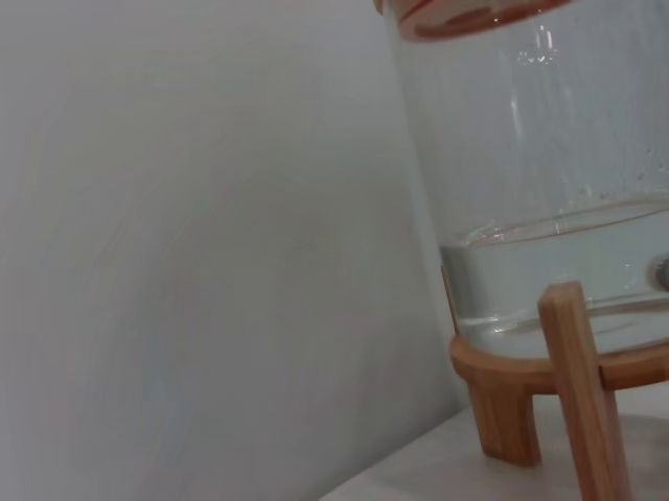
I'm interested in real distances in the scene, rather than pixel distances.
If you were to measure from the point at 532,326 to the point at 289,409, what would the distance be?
200 mm

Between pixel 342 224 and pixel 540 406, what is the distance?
0.216 metres

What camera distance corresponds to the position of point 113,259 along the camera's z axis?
0.376m

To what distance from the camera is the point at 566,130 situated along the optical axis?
30.3cm

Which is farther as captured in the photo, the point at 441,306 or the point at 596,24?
the point at 441,306

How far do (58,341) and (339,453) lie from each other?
0.223m

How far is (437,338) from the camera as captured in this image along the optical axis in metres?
0.547

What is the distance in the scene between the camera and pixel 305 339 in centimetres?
46.2

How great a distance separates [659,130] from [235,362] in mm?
281

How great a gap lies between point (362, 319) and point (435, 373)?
0.095 meters

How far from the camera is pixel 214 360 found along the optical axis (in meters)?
0.416

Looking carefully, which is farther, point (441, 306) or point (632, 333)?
point (441, 306)

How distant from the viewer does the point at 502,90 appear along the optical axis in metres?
0.317

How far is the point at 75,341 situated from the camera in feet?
1.185

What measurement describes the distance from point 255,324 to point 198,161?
11.6 centimetres

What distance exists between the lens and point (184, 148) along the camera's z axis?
1.331 feet

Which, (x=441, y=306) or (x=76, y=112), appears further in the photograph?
(x=441, y=306)

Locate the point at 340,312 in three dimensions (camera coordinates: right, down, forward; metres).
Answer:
(0.010, 0.045, 0.482)

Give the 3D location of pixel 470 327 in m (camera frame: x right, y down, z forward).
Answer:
(0.079, 0.041, 0.352)

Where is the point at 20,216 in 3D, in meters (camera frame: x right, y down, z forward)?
(-0.164, -0.020, 0.344)

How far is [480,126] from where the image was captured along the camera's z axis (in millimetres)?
323
